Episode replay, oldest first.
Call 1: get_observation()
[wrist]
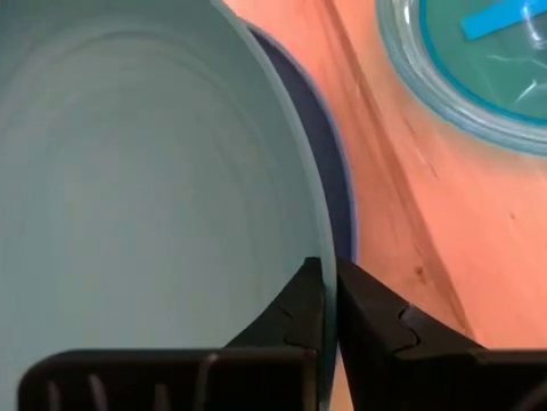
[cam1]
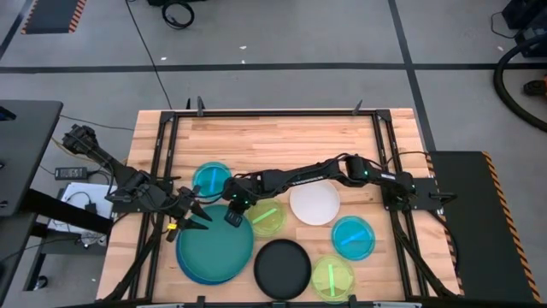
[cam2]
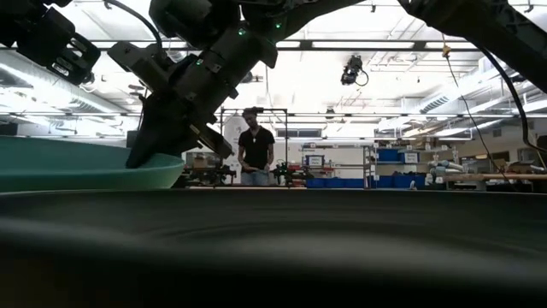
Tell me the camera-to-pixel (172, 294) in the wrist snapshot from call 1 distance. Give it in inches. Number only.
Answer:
5.8
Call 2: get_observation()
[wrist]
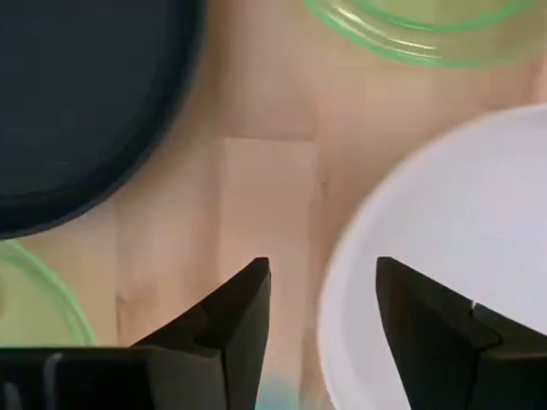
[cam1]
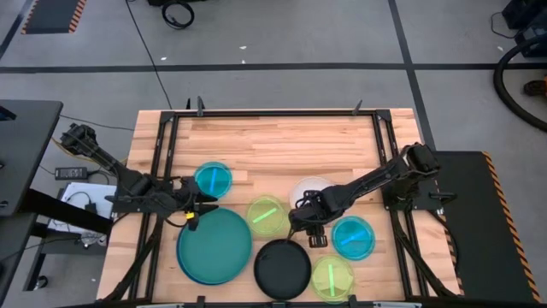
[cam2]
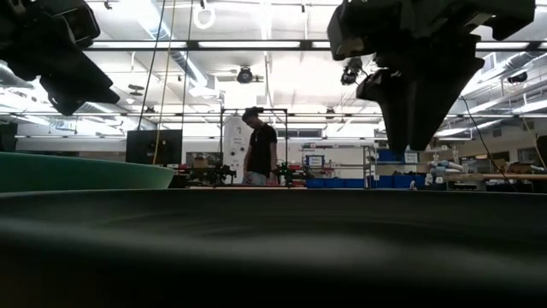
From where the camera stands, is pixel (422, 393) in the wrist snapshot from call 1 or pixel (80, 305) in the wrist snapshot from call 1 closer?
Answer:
pixel (422, 393) in the wrist snapshot from call 1
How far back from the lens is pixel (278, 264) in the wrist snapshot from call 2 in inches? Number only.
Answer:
6.7
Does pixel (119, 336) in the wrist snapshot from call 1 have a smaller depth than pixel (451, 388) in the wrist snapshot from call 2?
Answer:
no
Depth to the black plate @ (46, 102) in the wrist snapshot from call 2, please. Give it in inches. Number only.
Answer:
6.3
